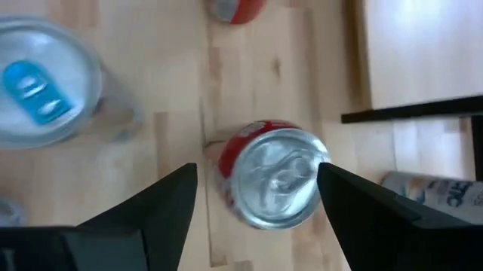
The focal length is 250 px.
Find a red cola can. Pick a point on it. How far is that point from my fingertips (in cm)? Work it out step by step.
Where the fingertips would meet: at (264, 175), depth ≈ 10.9 cm
Red cola can: at (275, 177), depth ≈ 12.7 cm
Forward = object depth − fingertip depth = 12.7 − 10.9 = 1.8 cm
Right of the fingertips ≈ 0.8 cm
Down from the fingertips ≈ 0.4 cm
Straight-line distance = √(forward² + right² + down²) = √(1.8² + 0.8² + 0.4²) = 2.0 cm
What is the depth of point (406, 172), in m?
0.279
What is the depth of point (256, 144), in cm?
12.6
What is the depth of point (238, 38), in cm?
25.4
